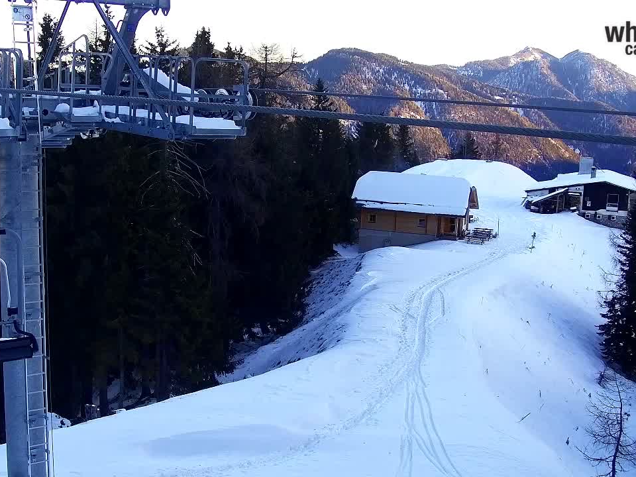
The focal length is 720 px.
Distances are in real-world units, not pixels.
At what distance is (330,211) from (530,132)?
39.6 metres

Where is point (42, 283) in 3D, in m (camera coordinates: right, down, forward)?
(-4.28, 0.70, 11.01)

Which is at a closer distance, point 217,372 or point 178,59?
point 178,59

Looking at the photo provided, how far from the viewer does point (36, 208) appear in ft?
35.4

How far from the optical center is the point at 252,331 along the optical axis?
39.4 meters

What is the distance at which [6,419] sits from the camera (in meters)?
10.9

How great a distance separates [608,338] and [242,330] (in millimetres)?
18591

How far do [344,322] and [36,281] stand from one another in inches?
696

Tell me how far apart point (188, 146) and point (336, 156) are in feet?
80.0

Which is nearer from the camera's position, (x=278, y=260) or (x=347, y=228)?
(x=278, y=260)

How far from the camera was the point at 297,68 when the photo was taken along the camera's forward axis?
41140 mm

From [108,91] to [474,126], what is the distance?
719 cm

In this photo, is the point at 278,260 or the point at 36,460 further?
the point at 278,260

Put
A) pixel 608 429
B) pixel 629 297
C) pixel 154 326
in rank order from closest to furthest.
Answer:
pixel 608 429, pixel 154 326, pixel 629 297

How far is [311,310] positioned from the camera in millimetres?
38912

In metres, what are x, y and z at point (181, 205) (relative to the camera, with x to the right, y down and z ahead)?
(-5.74, -1.41, 30.00)

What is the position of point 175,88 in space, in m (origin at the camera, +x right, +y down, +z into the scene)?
(-2.34, -2.47, 11.70)

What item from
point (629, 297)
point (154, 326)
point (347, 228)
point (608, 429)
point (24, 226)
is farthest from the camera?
point (347, 228)

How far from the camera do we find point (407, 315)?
93.1 ft

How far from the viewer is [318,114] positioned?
735cm

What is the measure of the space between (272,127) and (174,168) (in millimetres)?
9572

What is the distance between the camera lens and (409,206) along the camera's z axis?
50300 mm

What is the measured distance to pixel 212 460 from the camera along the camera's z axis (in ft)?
47.8
